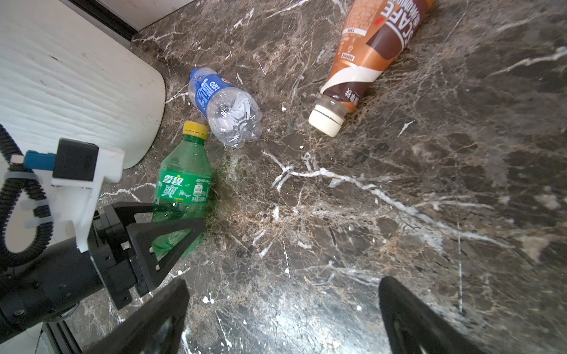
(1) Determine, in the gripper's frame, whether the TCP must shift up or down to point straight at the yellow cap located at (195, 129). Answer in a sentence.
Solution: In gripper coordinates, the vertical direction toward the yellow cap located at (195, 129) is up.
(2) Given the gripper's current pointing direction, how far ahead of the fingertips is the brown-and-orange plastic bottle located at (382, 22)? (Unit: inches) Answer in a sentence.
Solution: The along-axis distance from the fingertips to the brown-and-orange plastic bottle located at (382, 22) works out to 5.4 inches.
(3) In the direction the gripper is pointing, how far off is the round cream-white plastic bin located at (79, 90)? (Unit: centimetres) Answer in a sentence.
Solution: For the fingertips to be even with the round cream-white plastic bin located at (79, 90), the arm must advance 25.2 centimetres.
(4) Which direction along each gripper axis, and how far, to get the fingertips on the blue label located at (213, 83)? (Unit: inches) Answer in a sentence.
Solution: In the gripper frame, the offset from the fingertips to the blue label located at (213, 83) is 3.2 inches left, 2.9 inches up and 8.0 inches forward.
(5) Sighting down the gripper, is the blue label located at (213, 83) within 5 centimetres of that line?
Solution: No.
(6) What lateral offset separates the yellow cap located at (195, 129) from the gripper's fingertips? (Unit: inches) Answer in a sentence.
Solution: The left/right gap between the gripper fingers and the yellow cap located at (195, 129) measures 4.2 inches left.
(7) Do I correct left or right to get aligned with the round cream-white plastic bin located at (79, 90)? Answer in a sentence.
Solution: To center on the round cream-white plastic bin located at (79, 90), the arm must translate left.
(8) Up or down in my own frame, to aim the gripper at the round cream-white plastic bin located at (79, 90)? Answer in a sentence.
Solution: To aim directly at the round cream-white plastic bin located at (79, 90), the end effector must shift, in its own frame, up.
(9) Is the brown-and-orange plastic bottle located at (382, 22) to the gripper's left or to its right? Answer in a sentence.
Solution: The side of the gripper that the brown-and-orange plastic bottle located at (382, 22) is on is the right.
